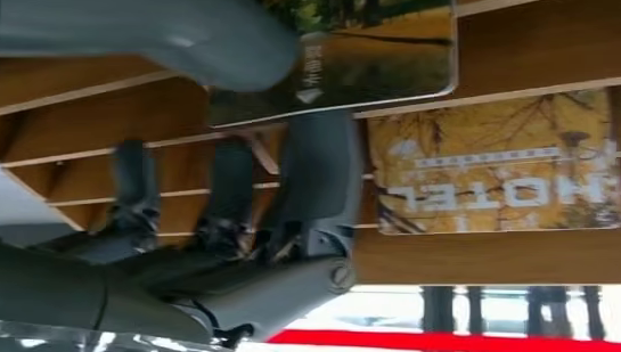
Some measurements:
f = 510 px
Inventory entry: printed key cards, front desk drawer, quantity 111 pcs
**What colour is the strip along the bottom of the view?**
Bright red

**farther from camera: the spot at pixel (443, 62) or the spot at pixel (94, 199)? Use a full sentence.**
For the spot at pixel (443, 62) versus the spot at pixel (94, 199), the deeper object is the spot at pixel (94, 199).

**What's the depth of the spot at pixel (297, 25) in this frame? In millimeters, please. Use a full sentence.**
The scene depth at the spot at pixel (297, 25) is 134 millimetres.

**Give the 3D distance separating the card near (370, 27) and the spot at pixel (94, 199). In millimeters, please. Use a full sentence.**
The actual distance between the card near (370, 27) and the spot at pixel (94, 199) is close to 162 millimetres.

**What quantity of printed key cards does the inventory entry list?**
111 pcs

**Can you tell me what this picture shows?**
A grey robotic hand reaches over slatted brown wood where two cards with autumn-tree pictures can be seen, one of them lettered and upside down.

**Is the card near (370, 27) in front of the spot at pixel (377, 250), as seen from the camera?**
Yes

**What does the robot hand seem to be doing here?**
It seems to be handling a card at a slotted wooden rack.

